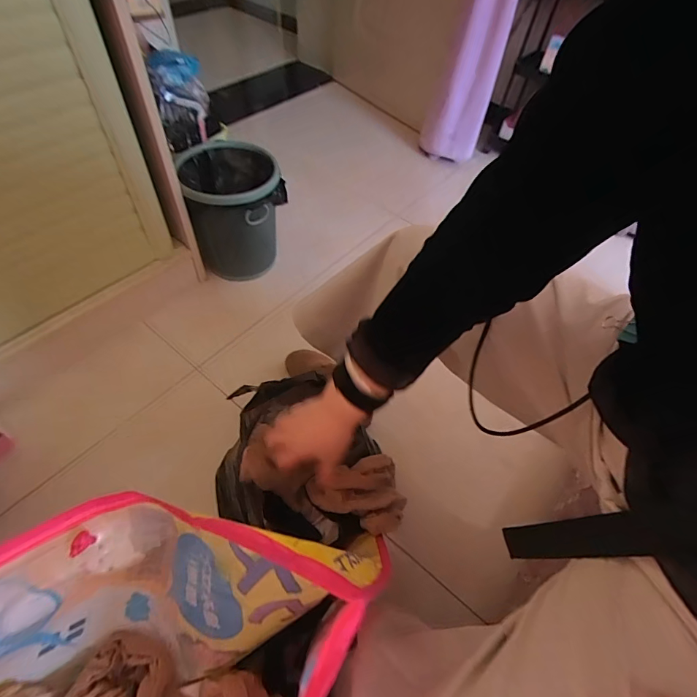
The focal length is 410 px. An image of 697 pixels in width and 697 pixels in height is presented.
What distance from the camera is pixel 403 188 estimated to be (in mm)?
1420

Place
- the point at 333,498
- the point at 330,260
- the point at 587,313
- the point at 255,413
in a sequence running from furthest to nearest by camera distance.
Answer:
the point at 330,260
the point at 255,413
the point at 333,498
the point at 587,313

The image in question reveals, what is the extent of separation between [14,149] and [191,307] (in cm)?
46.3

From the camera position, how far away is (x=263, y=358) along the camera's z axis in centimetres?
99.9

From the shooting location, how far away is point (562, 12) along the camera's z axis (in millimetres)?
1307

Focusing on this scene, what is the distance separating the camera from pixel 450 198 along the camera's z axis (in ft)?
4.677

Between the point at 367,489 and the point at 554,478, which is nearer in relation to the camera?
the point at 367,489

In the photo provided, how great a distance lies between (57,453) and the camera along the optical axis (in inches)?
36.21

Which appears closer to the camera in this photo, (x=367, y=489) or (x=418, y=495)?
(x=367, y=489)

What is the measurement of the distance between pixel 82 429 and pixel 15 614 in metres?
0.656

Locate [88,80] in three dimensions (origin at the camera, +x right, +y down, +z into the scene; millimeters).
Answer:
(-430, -443, 670)

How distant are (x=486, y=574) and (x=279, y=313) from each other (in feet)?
2.447

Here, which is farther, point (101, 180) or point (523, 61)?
point (523, 61)

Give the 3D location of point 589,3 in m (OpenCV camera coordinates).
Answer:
(0.781, -1.120, 1.318)

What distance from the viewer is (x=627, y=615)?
0.295m

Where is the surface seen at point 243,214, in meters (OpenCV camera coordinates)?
(-0.239, -0.306, 0.926)

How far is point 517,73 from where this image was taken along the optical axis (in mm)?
1408

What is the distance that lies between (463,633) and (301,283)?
1081mm

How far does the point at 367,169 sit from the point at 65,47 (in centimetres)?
94.6

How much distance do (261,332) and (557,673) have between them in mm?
858

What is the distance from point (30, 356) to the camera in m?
0.859

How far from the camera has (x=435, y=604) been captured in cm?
67.2

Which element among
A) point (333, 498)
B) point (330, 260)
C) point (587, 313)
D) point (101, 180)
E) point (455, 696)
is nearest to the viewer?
point (455, 696)
